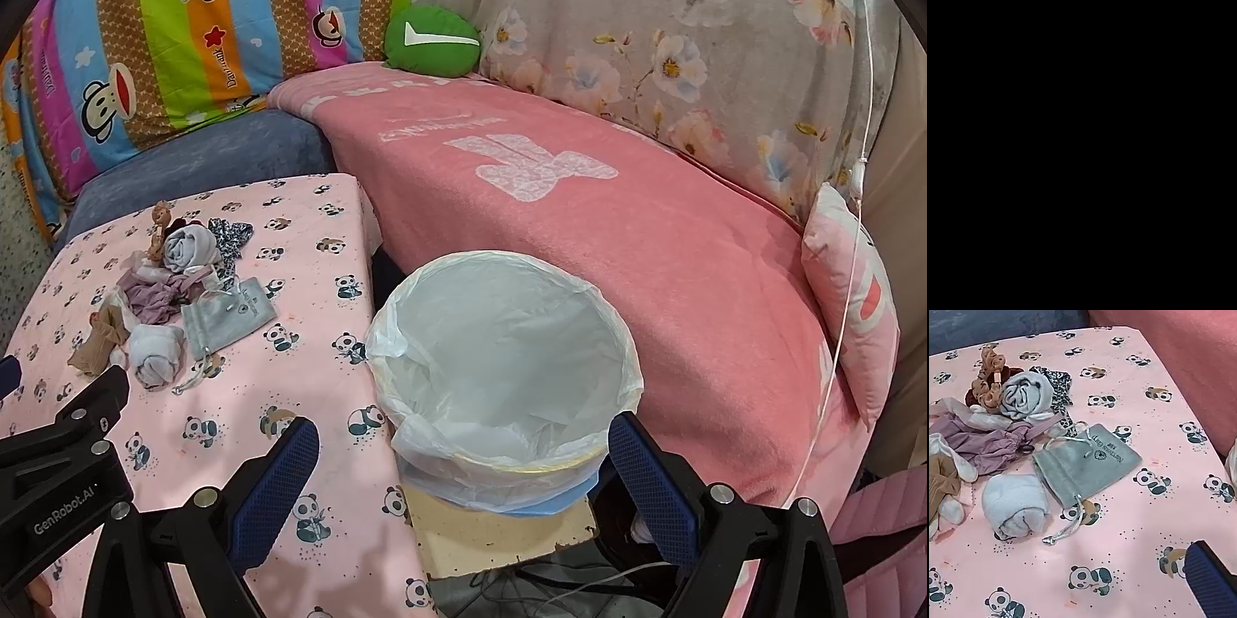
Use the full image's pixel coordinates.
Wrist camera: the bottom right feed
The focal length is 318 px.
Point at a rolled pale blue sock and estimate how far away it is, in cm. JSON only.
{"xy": [1015, 505], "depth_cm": 25.3}
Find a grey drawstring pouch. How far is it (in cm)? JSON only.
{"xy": [1085, 465], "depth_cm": 31.5}
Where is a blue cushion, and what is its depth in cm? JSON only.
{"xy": [957, 313], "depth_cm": 73.0}
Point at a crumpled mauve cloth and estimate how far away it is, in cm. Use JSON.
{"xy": [982, 441], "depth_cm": 31.8}
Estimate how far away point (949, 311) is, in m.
0.755
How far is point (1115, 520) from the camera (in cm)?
27.4
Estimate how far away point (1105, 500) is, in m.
0.290
